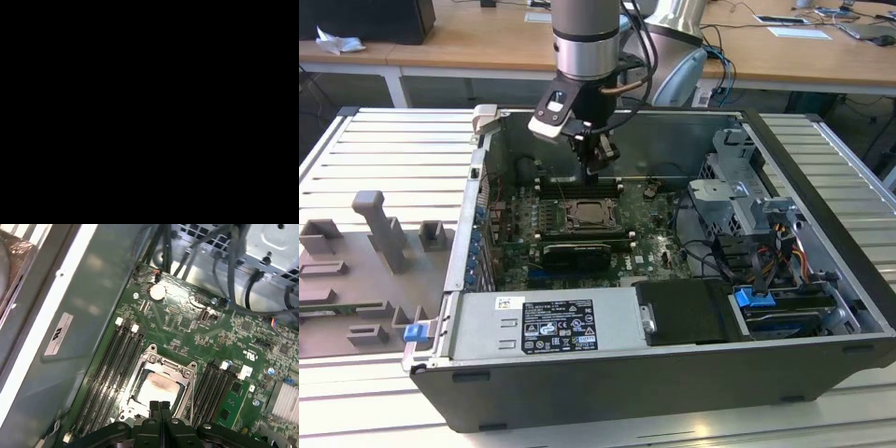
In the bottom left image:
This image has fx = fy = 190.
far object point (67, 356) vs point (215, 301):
Point (215, 301).
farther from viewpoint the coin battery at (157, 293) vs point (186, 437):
The coin battery at (157, 293).
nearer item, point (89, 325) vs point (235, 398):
Point (89, 325).
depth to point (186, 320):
24 centimetres.
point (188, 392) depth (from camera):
23 centimetres.
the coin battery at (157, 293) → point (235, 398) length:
15 centimetres.
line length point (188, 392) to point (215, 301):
12 centimetres.
